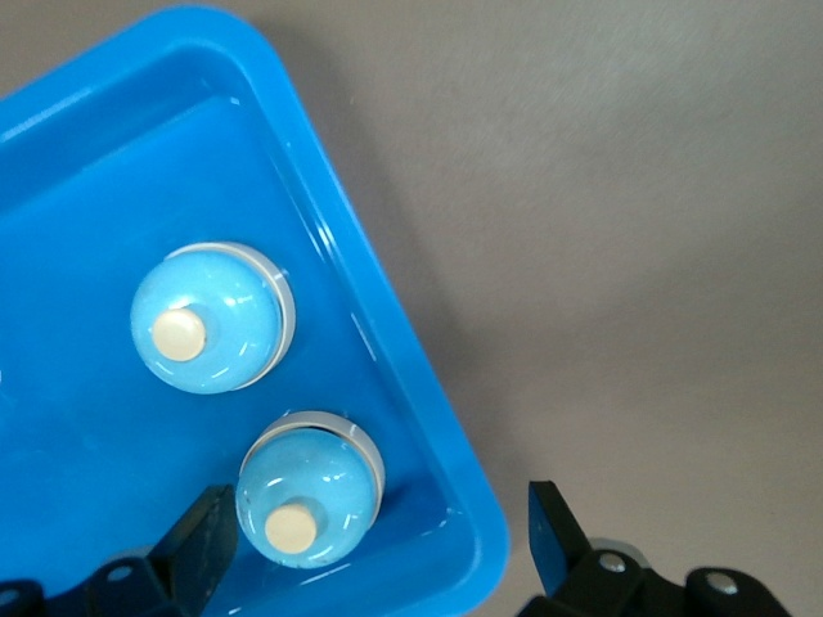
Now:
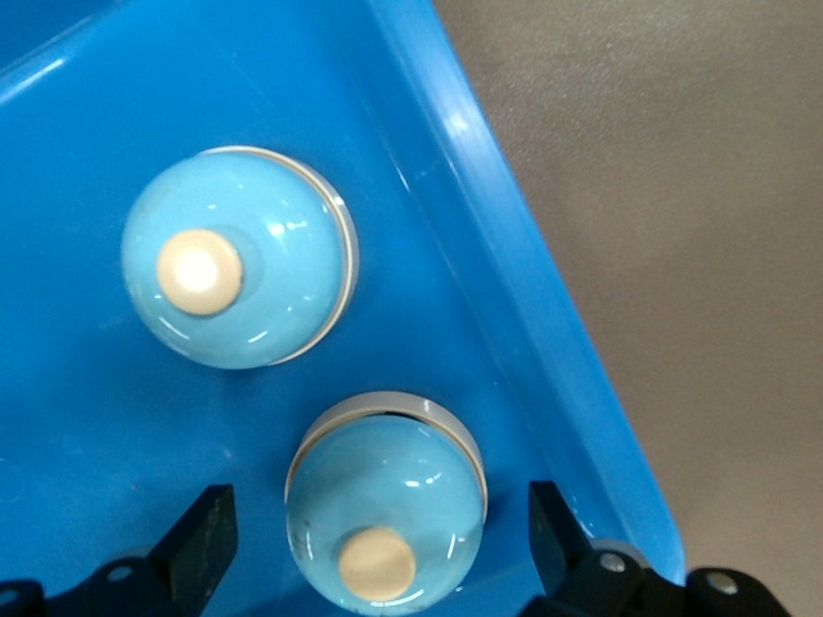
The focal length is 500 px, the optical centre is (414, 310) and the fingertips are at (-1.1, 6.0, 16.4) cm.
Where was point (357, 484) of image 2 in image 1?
[284, 475]
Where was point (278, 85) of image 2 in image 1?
[239, 196]
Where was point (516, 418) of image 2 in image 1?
[408, 434]
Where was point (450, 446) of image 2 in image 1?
[353, 451]
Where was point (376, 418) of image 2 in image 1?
[302, 430]
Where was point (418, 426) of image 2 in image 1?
[331, 437]
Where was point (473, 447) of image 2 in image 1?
[375, 454]
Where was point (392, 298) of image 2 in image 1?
[320, 343]
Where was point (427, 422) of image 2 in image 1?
[338, 434]
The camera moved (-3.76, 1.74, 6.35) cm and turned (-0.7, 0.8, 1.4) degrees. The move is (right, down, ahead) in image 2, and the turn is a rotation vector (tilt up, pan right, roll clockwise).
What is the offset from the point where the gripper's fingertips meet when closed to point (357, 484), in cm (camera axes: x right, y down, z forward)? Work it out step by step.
Same point in image 1: (284, 475)
Lens distortion: small
With the camera's turn undone = (284, 475) rotated by (0.7, -0.8, -1.4) degrees = (281, 472)
Shift in x = 281 - 357 = -76 px
Pixels from centre = 281 - 414 = -133 px
Depth = (focal length × move right - pixels from centre × move ahead) / shift = (500 × (-3.76) - (-133) × 6.35) / (-76) = (-1880 - (-844.55)) / (-76) = -1035.45 / (-76) = 13.6 cm
Right of the camera = (x - centre x) × depth / focal length = (357 - 414) × 13.6 / 500 = -1.6 cm
Down from the camera = (y - centre y) × depth / focal length = (484 - 310) × 13.6 / 500 = 4.7 cm
From the fingertips = (right, down, depth) - fingertips = (-1.6, 4.7, 13.6) - (-1.1, 6.0, 16.4) = (-0.5, -1.3, -2.8) cm
Between the fingers? maybe
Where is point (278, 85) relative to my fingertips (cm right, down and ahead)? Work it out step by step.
Same point in image 1: (239, 196)
Lens distortion: small
With the camera's turn undone = (239, 196) rotated by (0.7, -0.8, -1.4) degrees = (228, 193)
Shift in y = 193 - 85 = 108 px
Pixels from centre = 193 - 310 = -117 px
Depth = (focal length × move down - pixels from centre × move ahead) / shift = (500 × 1.74 - (-117) × 6.35) / 108 = (870 - (-742.95)) / 108 = 1612.95 / 108 = 14.9 cm
Right of the camera = (x - centre x) × depth / focal length = (278 - 414) × 14.9 / 500 = -4.1 cm
Down from the camera = (y - centre y) × depth / focal length = (85 - 310) × 14.9 / 500 = -6.7 cm
From the fingertips = (right, down, depth) - fingertips = (-4.1, -6.7, 14.9) - (-1.1, 6.0, 16.4) = (-3.0, -12.7, -1.5) cm
Between the fingers? no
